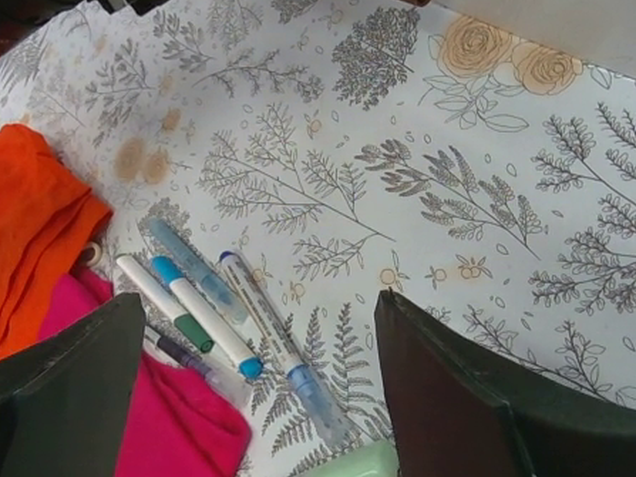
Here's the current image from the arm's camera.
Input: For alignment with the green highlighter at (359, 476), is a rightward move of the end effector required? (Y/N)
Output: Y.
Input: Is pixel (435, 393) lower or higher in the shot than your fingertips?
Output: Lower.
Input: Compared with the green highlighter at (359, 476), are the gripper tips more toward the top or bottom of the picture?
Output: Top.
